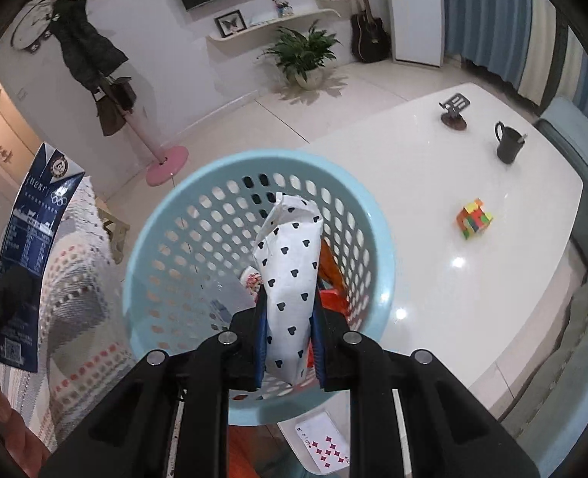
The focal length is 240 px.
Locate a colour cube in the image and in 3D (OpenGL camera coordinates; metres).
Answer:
(473, 217), at (0.357, 0.041, -0.366)

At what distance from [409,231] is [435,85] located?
173.3 cm

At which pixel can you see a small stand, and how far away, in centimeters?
(454, 113), 51.6 centimeters

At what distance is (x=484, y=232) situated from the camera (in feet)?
1.286

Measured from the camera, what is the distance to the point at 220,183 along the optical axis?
27.8cm

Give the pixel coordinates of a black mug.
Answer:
(510, 143)

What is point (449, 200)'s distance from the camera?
1.476 ft

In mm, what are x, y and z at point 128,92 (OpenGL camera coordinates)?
(-963, 855, -911)

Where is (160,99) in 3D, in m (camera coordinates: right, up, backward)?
(-0.935, 0.981, -1.240)

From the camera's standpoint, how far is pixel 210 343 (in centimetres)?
7.2

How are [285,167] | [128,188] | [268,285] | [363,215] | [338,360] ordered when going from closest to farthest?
[338,360], [268,285], [363,215], [285,167], [128,188]

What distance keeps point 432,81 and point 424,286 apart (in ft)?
6.230

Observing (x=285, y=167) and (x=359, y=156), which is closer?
(x=285, y=167)

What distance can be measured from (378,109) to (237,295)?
1428 mm

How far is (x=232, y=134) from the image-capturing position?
4.673 feet

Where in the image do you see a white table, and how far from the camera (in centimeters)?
(462, 301), 34.7 centimeters

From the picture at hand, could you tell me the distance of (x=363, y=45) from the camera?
1475mm

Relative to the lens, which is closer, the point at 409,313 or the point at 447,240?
the point at 409,313

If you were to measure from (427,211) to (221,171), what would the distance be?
42.0cm

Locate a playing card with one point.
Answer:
(323, 441)

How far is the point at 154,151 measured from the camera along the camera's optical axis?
1.341m

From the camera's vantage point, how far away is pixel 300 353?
94mm
